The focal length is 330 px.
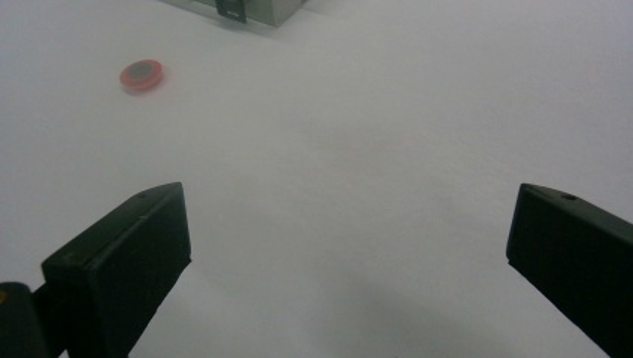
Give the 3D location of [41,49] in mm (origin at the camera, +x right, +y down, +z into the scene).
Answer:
(-220, -103, 259)

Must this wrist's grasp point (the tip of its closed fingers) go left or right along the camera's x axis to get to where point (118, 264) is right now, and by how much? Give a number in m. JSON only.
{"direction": "left", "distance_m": 0.046}

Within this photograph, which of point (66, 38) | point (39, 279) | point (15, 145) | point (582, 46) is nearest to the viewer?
point (39, 279)

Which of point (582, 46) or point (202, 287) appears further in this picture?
point (582, 46)

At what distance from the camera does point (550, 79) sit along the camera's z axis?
0.692 feet

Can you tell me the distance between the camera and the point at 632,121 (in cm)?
18.9

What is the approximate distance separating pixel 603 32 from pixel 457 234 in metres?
0.208

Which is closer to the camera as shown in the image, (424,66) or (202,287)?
(202,287)

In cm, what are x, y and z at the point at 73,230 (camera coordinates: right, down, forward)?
(-12.7, 2.7, 16.9)

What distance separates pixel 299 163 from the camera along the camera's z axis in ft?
0.607

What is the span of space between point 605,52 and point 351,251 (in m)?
0.229

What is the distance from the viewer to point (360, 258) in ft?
0.503

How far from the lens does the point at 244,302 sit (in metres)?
0.145

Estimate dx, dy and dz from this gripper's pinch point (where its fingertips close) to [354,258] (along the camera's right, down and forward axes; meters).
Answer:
(0.009, 0.031, 0.041)

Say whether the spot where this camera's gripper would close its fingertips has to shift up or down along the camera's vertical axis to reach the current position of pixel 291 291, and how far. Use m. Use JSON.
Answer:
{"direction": "down", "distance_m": 0.045}

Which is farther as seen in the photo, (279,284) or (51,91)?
(51,91)

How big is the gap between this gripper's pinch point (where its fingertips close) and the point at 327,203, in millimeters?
58

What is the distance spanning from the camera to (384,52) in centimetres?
23.5

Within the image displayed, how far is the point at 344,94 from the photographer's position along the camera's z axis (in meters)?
0.213

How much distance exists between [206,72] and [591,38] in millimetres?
278

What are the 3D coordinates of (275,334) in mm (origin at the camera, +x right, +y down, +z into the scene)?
(-17, 66, 137)

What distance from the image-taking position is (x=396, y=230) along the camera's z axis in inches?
6.31

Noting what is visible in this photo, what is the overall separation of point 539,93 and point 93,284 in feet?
0.806

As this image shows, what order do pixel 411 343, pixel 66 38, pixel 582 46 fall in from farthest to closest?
pixel 66 38, pixel 582 46, pixel 411 343

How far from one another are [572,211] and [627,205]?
0.428 feet

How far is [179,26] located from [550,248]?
0.956ft

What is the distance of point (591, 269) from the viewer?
70 millimetres
